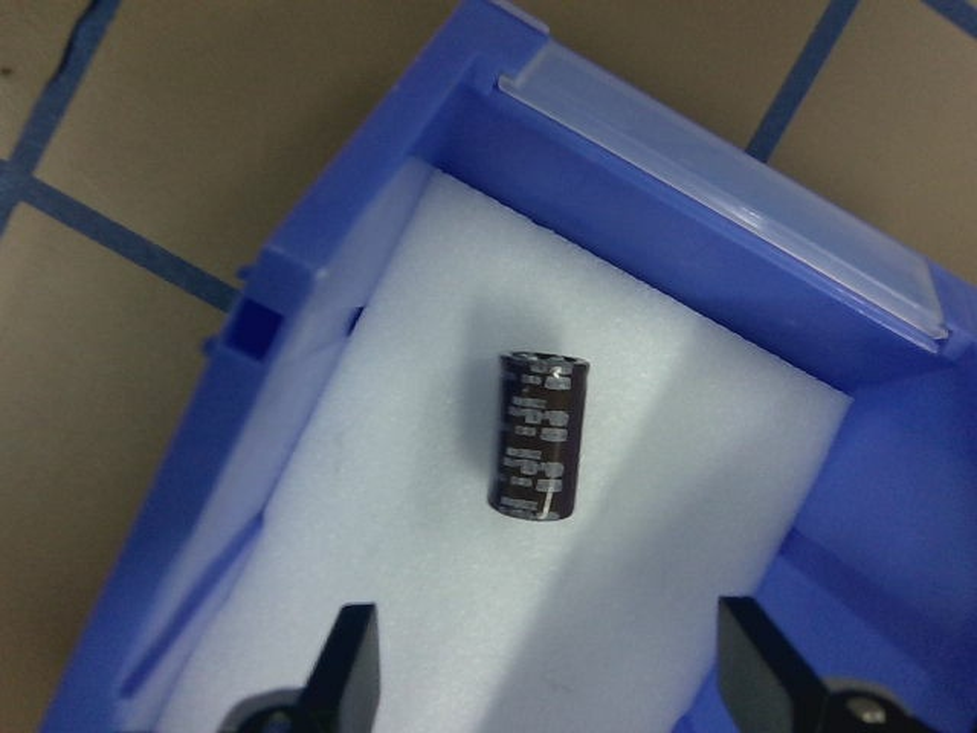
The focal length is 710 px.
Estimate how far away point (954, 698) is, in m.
0.186
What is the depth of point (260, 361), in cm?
14.6
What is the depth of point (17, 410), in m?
0.263
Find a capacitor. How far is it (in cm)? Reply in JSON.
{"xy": [544, 385], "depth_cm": 24.4}
